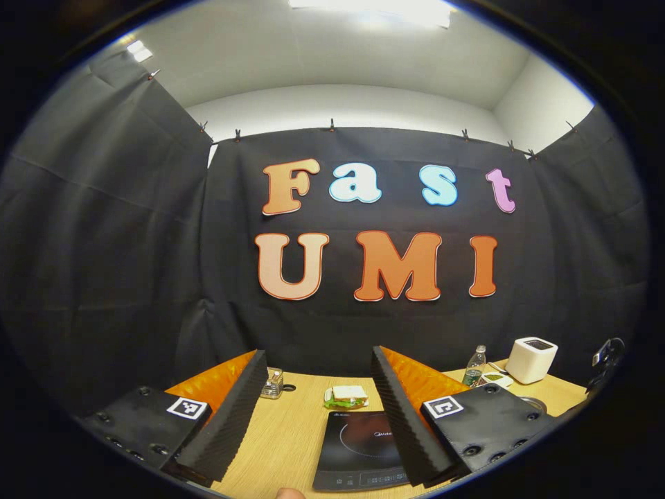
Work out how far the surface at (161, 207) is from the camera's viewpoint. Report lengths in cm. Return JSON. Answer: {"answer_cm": 61.4}
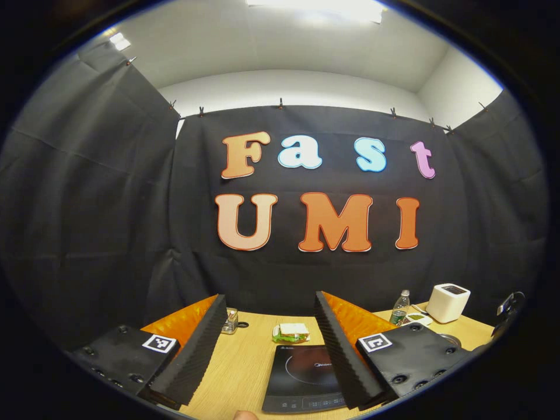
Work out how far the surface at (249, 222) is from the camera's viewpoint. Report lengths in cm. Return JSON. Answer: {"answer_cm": 90.7}
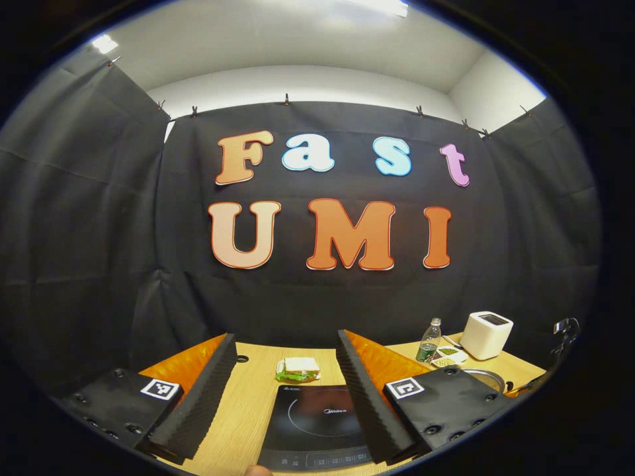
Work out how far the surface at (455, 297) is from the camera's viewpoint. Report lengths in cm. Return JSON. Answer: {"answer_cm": 84.6}
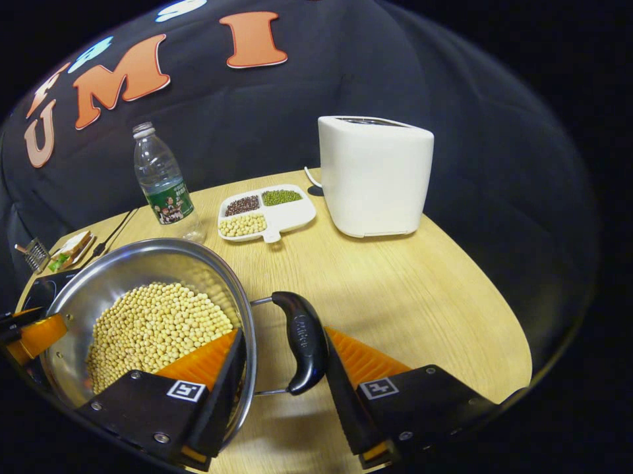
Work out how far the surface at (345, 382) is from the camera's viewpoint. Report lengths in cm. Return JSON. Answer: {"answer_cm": 7.9}
